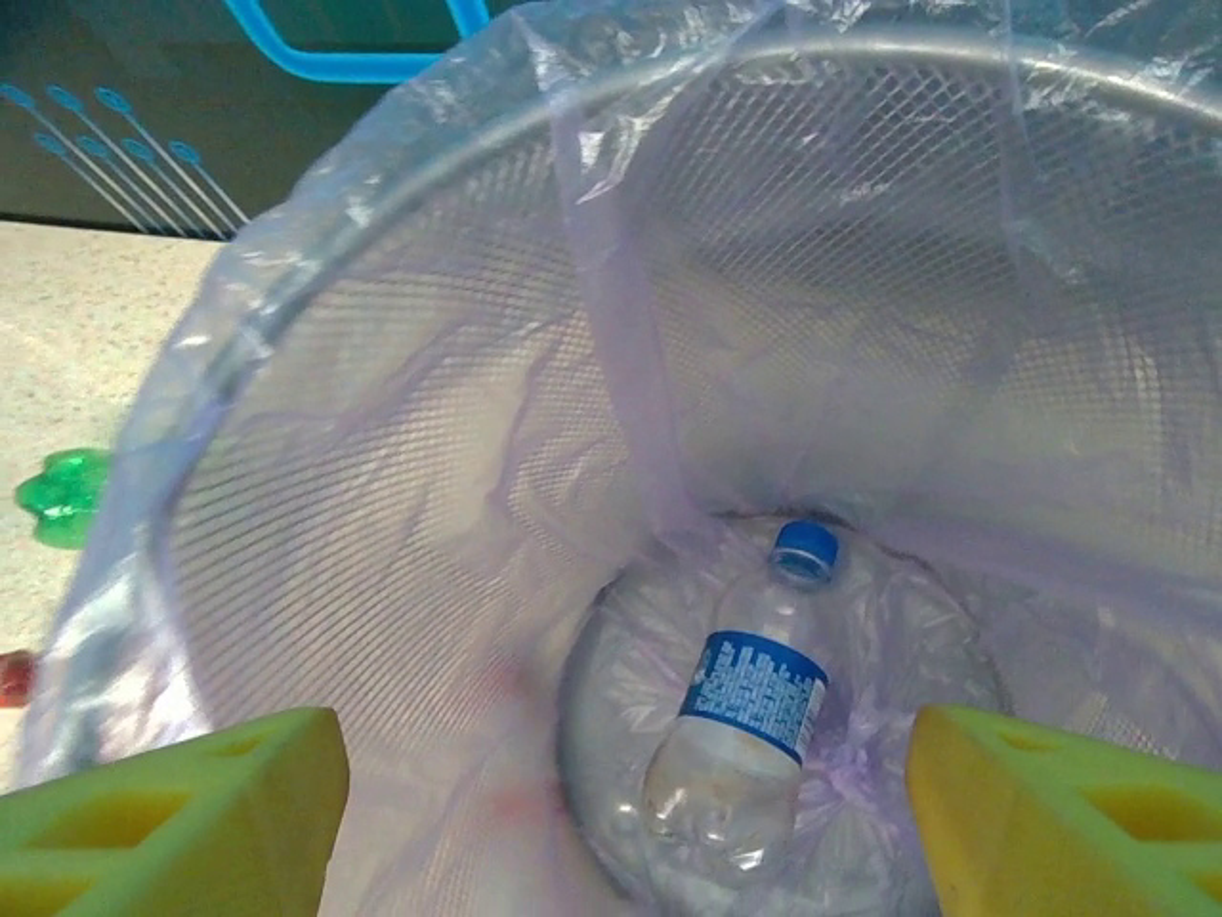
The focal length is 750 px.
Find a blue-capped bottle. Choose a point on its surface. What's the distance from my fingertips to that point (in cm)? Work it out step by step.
Where the fingertips would meet: at (624, 744), depth ≈ 9.3 cm
Blue-capped bottle: at (718, 797), depth ≈ 34.1 cm
Forward = object depth - fingertip depth = 34.1 - 9.3 = 24.8 cm
Right of the fingertips ≈ 4.7 cm
Down from the fingertips ≈ 11.7 cm
Straight-line distance = √(forward² + right² + down²) = √(24.8² + 4.7² + 11.7²) = 27.8 cm
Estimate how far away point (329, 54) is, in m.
0.365
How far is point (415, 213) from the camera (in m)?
0.161
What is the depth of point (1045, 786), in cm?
6.8
